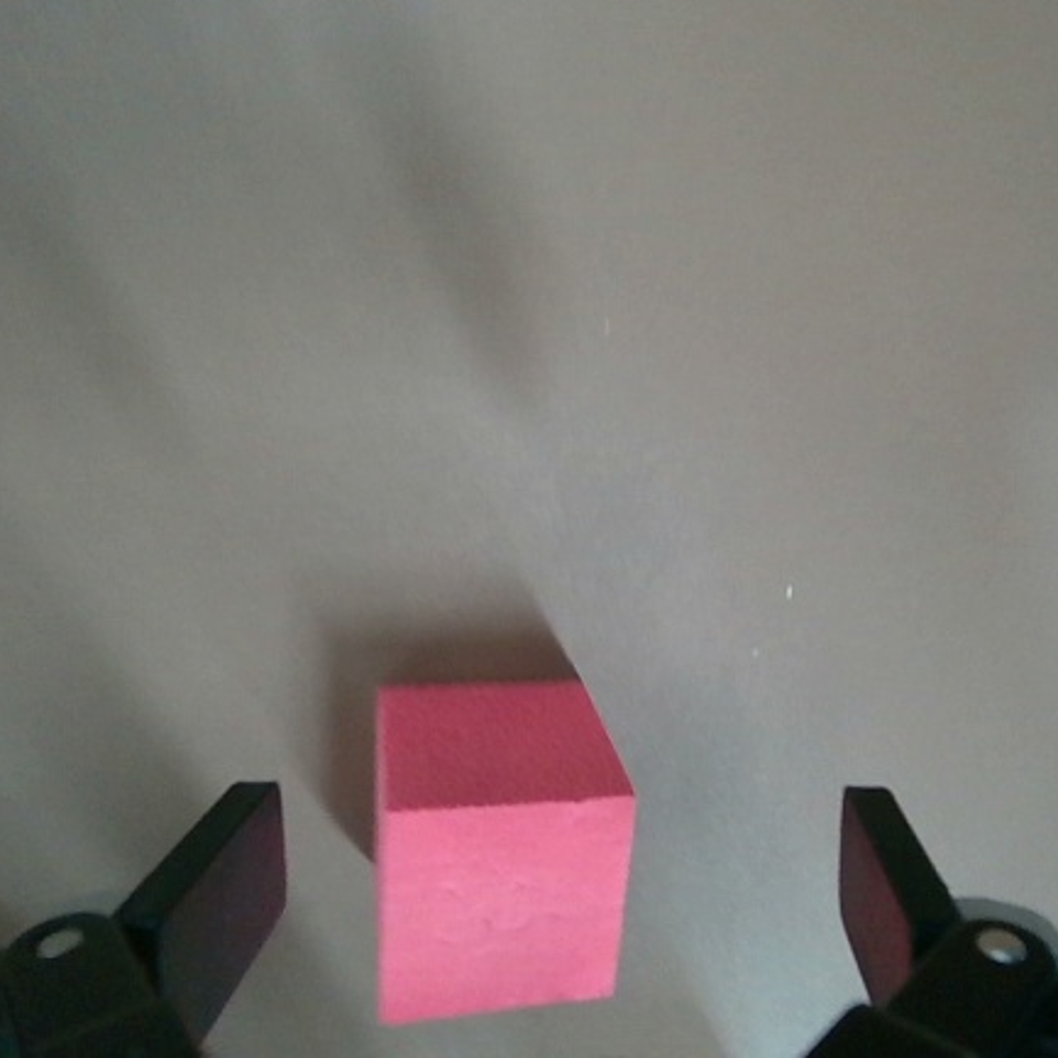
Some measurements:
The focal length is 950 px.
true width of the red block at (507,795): 6.1 centimeters
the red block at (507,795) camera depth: 22.4 centimeters
